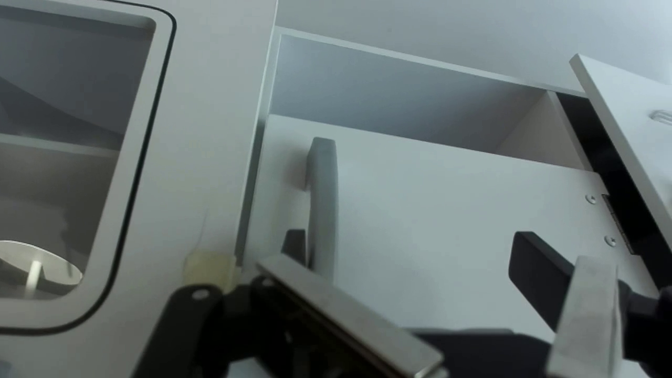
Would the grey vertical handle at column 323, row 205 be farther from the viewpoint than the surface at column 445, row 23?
No
